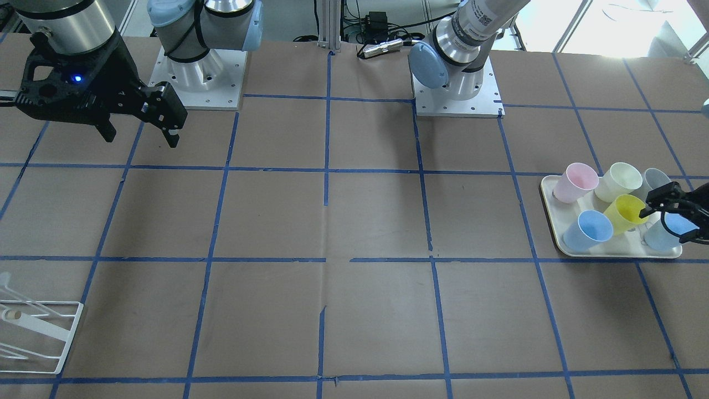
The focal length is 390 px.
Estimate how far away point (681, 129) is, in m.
1.096
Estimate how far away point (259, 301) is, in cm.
80.2
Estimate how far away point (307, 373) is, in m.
0.738
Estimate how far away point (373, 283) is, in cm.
83.1
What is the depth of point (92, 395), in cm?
69.9
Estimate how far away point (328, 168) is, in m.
0.975
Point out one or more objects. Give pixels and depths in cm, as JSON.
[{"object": "aluminium frame post", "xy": [329, 37], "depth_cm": 116.0}, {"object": "white wire cup rack", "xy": [14, 317], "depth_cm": 59.9}, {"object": "silver metal cylinder", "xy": [372, 51], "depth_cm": 116.9}, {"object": "black power adapter", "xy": [378, 19], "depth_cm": 228.4}]
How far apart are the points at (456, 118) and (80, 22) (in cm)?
89.6
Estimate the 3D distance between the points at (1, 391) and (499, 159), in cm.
115.9
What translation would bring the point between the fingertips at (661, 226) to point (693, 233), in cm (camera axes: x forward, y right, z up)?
-2.8, 4.2, -1.1
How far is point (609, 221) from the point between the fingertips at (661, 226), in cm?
9.3
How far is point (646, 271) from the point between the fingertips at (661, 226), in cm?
13.7
